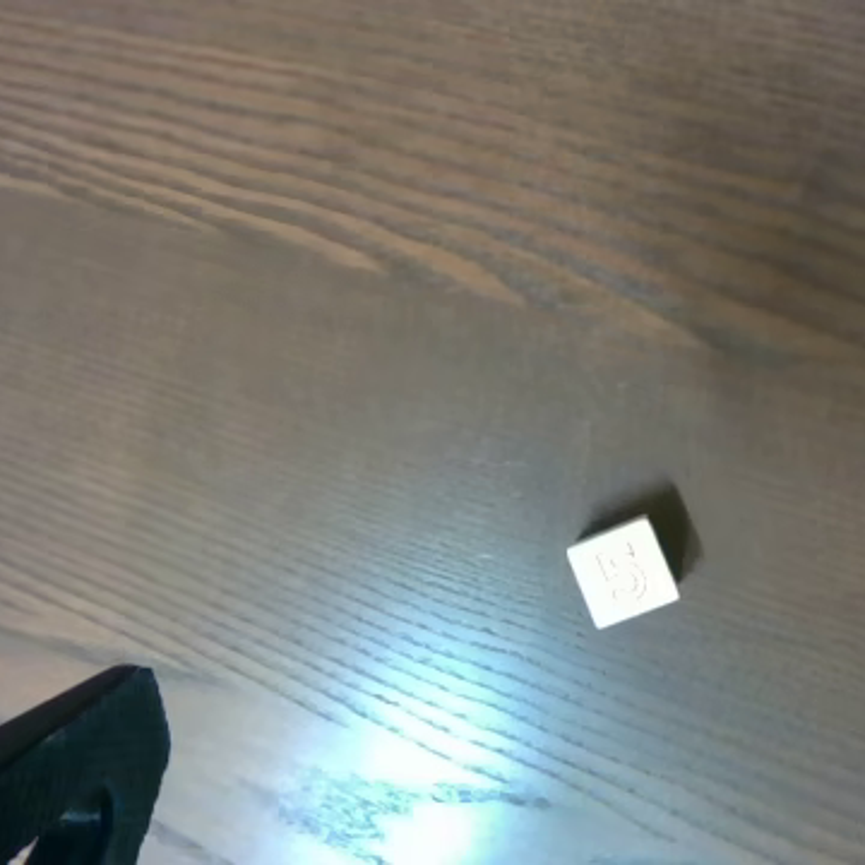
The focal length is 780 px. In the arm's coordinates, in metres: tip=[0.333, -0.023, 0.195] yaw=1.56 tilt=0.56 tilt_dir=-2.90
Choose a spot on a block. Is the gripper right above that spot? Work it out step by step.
Block: pixel (623, 575)
Where the gripper would land: (589, 573)
Offset right in the image ≈ 0.012 m
Offset up in the image ≈ 0.000 m
Image right, in the arm's axes = (cos(yaw), sin(yaw)) = (cos(1.56), sin(1.56)) = (0.011, 1.000)
Image up, in the arm's axes = (-sin(yaw), cos(yaw)) = (-1.000, 0.011)
Move = offset right · image right + offset up · image up = 0.012 · (0.011, 1.000) + 0.000 · (-1.000, 0.011) = (0.000, 0.012) m
Goal = tip + move = (0.333, -0.023) + (0.000, 0.012) = (0.333, -0.011) m
Length of the move = √(0.000² + 0.012²) = 0.012 m
Lined up (within 0.02 m)? 0.012 < 0.02, so yes
